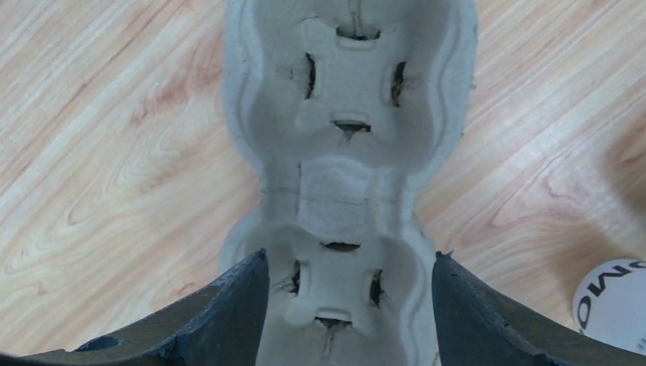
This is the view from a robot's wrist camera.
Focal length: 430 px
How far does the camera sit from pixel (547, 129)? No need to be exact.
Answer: Pixel (547, 129) sits about 25cm away.
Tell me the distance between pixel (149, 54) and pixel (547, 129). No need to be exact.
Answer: My estimate is 25cm.
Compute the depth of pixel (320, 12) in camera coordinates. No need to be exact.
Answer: Pixel (320, 12) sits about 21cm away.
